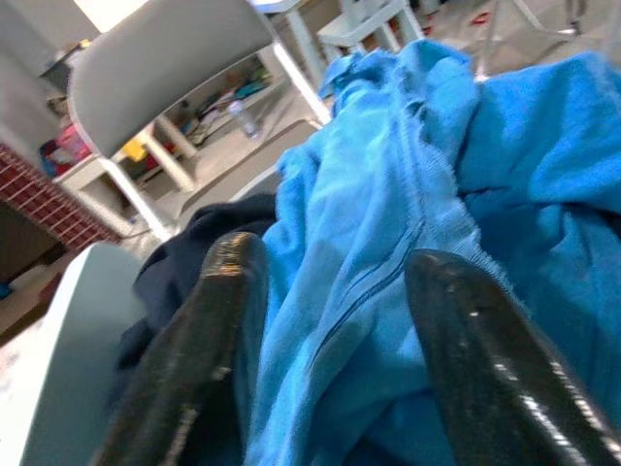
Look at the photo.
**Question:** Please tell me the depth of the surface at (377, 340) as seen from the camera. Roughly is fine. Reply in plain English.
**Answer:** Somewhere near 108 millimetres.

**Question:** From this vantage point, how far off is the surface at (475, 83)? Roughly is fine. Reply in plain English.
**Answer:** It's about 181 millimetres away.

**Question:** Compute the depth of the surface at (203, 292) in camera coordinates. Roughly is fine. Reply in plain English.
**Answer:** I'd estimate 72 millimetres.

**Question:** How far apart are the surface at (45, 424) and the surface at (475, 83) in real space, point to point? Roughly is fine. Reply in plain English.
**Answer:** Approximately 311 millimetres.

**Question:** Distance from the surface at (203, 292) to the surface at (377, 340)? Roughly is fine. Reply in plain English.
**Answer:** That's roughly 55 millimetres.

